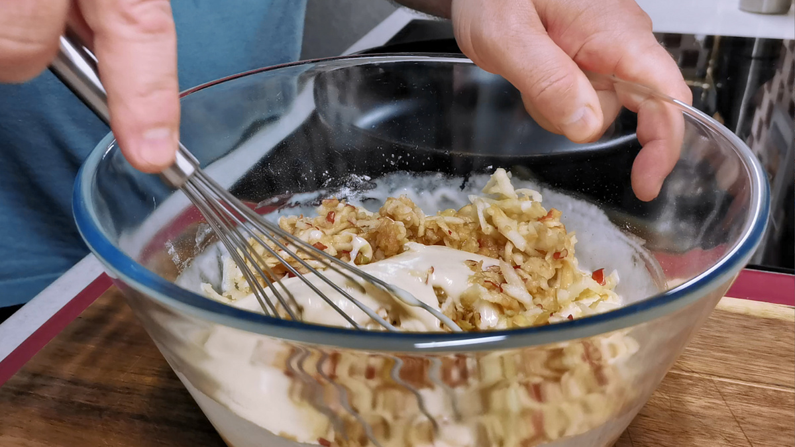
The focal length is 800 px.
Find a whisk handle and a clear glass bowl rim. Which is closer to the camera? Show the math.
Whisk handle: pixel (95, 98), depth ≈ 27.7 cm
Clear glass bowl rim: pixel (421, 340), depth ≈ 23.3 cm
Depths: 23.3 < 27.7
Answer: clear glass bowl rim
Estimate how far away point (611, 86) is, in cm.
39.9
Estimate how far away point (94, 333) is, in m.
0.396
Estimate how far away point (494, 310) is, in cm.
35.0
